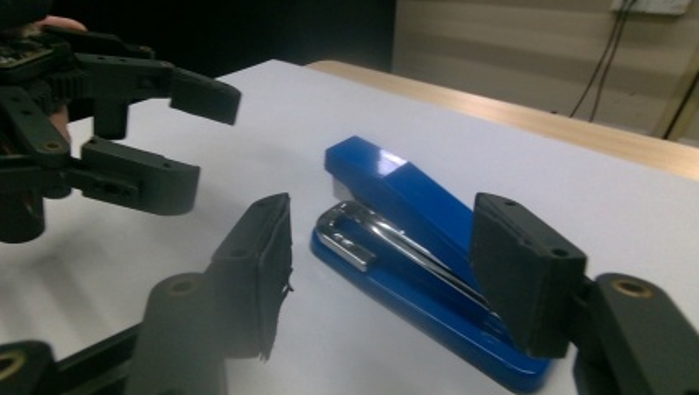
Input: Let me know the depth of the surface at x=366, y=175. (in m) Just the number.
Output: 0.169
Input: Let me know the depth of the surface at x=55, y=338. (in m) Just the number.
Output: 0.173
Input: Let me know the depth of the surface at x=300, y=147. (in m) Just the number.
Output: 0.309
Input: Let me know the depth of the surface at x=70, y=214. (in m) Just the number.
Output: 0.253
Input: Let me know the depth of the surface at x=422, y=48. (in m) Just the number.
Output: 1.449
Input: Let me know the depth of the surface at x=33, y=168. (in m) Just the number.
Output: 0.118
